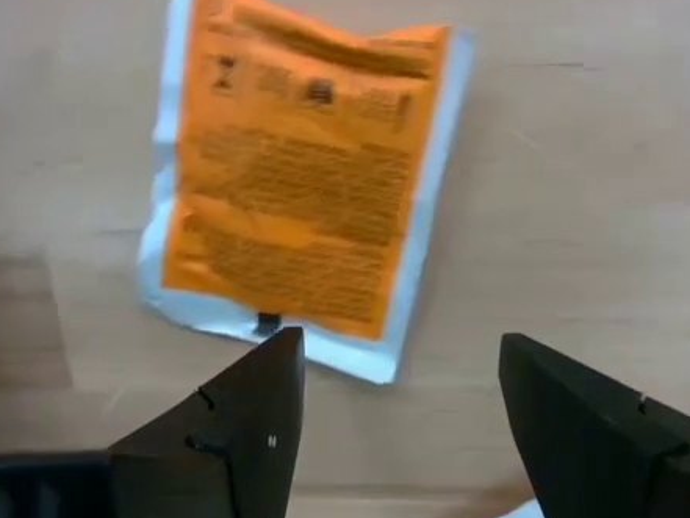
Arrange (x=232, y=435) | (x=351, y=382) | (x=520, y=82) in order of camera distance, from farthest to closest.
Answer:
(x=351, y=382) → (x=520, y=82) → (x=232, y=435)

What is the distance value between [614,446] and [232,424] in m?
0.050

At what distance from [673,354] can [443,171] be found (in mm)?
72

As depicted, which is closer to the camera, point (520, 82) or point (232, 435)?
point (232, 435)

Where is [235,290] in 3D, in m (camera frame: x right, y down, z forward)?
(-0.027, 0.008, 0.124)

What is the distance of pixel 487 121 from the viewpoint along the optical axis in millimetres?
111

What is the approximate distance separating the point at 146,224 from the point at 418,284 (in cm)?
6.8

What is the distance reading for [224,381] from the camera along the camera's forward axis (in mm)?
79

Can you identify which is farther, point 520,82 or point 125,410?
point 125,410

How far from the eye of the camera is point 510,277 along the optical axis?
0.391 feet

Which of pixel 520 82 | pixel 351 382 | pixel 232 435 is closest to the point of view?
pixel 232 435

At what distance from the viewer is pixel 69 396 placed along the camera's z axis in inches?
5.59

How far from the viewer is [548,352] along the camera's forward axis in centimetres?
9.3

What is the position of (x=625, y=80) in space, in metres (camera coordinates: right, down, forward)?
(0.060, -0.038, 0.105)

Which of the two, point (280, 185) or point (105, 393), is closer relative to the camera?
point (280, 185)

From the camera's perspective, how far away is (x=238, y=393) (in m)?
0.075

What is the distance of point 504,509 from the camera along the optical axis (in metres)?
0.136

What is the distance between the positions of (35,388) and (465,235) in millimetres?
124

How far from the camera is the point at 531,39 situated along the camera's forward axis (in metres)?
0.105

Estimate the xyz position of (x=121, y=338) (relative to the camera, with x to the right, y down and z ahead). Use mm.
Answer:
(-59, 21, 135)

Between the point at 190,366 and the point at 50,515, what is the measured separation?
10.0 cm

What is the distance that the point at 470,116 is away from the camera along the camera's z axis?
111 mm
